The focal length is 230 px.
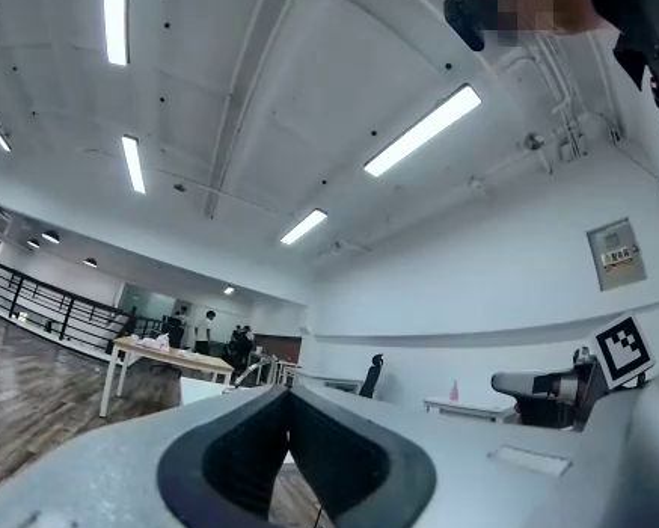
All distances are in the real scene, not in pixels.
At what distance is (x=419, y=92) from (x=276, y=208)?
2.85 m

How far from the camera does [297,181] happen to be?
3.28 metres

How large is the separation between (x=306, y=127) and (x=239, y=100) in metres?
0.82

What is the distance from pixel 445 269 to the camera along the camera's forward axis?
9.243 ft

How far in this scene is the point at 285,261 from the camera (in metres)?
5.05

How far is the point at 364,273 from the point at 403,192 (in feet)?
5.15

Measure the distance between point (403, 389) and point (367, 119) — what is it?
3.28m

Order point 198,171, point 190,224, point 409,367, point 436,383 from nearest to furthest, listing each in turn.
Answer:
point 436,383
point 409,367
point 198,171
point 190,224

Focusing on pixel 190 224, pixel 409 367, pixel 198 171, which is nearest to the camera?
pixel 409 367

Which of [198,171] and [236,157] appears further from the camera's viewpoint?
[198,171]

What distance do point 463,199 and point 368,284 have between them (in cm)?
194.2

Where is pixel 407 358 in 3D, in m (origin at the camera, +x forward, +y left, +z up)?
(2.903, -1.083, -1.242)

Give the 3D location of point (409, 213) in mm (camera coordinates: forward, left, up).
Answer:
(3223, -1148, 718)

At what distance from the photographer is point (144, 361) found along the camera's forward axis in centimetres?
352.3

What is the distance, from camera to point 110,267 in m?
3.85

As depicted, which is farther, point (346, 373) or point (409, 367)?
point (346, 373)

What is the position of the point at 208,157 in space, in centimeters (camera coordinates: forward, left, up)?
(297.2, 177.7, 167.3)

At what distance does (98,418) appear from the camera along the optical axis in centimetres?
101.8

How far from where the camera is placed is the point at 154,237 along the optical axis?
138.80 inches

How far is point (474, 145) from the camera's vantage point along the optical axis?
7.294 ft

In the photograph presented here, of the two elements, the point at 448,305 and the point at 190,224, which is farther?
the point at 190,224

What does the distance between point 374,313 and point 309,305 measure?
75.82 inches

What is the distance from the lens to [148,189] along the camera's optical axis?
3.55 m
